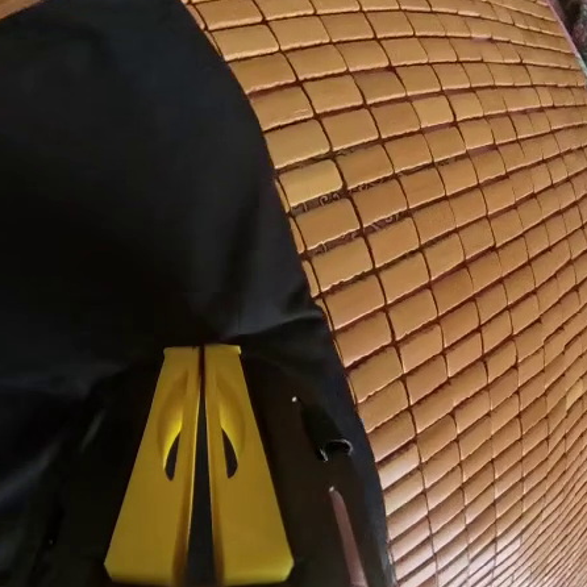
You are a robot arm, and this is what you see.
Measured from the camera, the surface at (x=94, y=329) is 13 cm away.
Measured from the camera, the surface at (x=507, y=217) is 23 cm away.
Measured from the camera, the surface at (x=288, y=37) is 18 cm away.
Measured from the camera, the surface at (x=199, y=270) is 15 cm away.
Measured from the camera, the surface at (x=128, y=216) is 14 cm away.
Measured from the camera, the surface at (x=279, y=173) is 17 cm away.
